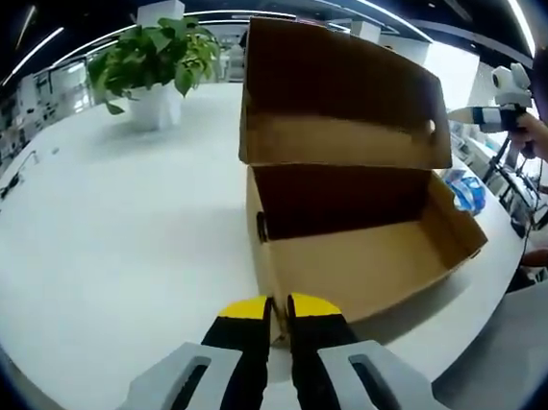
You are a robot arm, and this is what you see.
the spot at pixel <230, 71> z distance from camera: 98.3 inches
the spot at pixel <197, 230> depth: 9.5 inches
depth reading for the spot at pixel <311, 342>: 2.5 inches
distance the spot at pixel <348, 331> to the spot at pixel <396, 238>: 8.8 inches
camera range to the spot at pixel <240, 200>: 11.4 inches
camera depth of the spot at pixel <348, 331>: 2.6 inches
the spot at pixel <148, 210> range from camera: 10.0 inches
